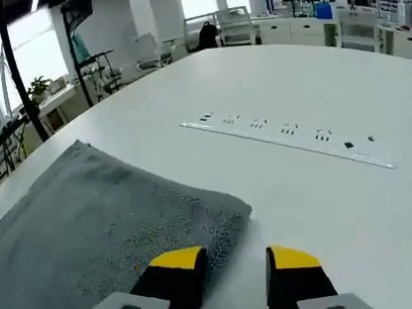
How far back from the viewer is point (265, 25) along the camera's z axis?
2105mm

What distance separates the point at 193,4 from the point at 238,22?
10.221 ft

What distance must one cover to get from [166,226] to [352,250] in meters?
0.145

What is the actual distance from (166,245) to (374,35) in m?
2.486

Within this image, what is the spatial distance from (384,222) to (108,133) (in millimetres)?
426

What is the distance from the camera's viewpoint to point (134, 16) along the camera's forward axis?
11.722ft

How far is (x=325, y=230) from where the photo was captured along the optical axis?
0.419 feet

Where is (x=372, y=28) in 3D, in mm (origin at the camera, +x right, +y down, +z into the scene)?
(1693, -1346, 1349)

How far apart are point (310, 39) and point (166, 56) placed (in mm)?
2333

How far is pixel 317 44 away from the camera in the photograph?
1.836m

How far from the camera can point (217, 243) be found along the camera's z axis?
140 mm

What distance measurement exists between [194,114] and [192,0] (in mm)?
5545

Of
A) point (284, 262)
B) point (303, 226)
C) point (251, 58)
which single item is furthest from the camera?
point (251, 58)

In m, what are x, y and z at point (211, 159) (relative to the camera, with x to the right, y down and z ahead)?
(0.006, 0.005, 0.230)

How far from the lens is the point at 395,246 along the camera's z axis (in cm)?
9.2

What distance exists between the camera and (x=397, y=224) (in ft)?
0.338

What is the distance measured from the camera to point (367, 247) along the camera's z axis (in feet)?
0.339

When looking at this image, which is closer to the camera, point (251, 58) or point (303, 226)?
point (303, 226)

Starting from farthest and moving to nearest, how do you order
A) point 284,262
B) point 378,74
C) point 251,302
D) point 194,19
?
point 194,19 → point 378,74 → point 251,302 → point 284,262

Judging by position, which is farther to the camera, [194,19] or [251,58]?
[194,19]

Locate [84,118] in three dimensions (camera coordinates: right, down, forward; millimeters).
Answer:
(-353, -102, 526)

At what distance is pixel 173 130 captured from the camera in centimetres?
30.8
